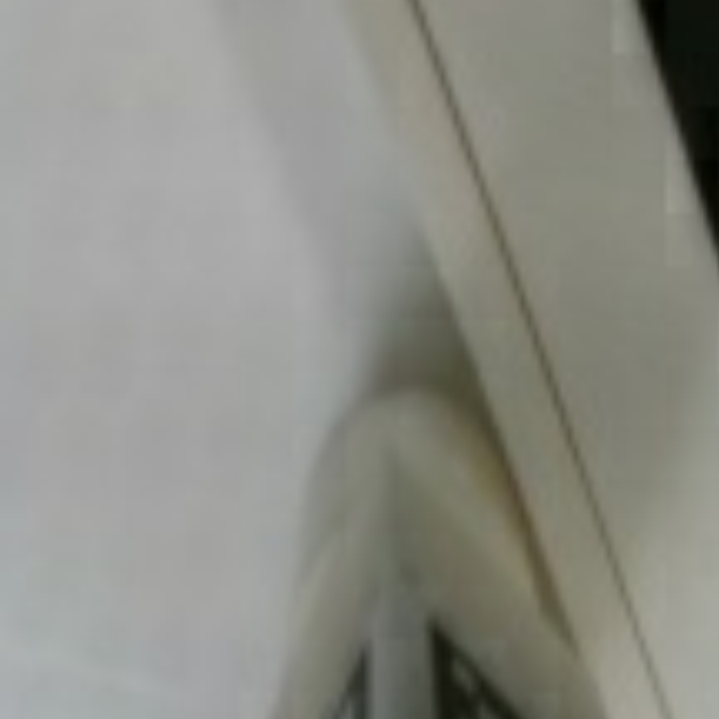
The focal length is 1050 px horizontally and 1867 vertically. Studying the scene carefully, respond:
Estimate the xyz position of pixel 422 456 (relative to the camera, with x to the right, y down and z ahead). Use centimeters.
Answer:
(0.8, 0.7, 13.3)

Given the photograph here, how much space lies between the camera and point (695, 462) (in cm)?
12.0

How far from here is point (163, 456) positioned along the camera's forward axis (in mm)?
146

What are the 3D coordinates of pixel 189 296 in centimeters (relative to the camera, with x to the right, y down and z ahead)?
(-2.2, -0.5, 14.3)

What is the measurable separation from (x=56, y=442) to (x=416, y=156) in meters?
0.059

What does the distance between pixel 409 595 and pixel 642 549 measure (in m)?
0.038

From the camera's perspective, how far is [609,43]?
0.113 m

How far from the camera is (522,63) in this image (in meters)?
0.114

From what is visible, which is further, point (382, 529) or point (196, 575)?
point (196, 575)

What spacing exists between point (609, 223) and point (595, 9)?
0.013 metres

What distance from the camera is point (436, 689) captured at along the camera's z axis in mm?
88

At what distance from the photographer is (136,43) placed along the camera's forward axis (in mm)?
139

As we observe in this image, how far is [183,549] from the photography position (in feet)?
0.485

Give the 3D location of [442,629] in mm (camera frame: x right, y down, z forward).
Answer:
(8, 14, 97)

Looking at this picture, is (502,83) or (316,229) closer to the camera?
(502,83)

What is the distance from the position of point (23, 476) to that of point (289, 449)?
35 mm

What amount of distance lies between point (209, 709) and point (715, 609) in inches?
2.78

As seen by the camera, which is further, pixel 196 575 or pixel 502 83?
pixel 196 575

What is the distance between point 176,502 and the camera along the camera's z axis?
147 mm

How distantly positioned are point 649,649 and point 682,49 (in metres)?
0.048

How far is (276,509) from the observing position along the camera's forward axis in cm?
14.7
